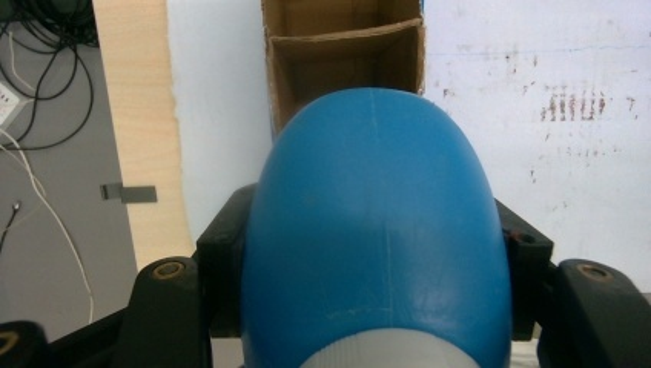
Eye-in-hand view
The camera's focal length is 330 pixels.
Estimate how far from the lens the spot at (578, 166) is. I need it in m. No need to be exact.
0.40 metres.

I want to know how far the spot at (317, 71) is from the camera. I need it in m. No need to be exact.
0.37 metres.

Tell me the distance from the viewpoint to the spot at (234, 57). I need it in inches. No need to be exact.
15 inches.

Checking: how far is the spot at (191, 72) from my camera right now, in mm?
380 millimetres.

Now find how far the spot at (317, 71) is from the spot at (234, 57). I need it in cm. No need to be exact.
10 centimetres.

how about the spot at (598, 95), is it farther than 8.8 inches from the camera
Yes.

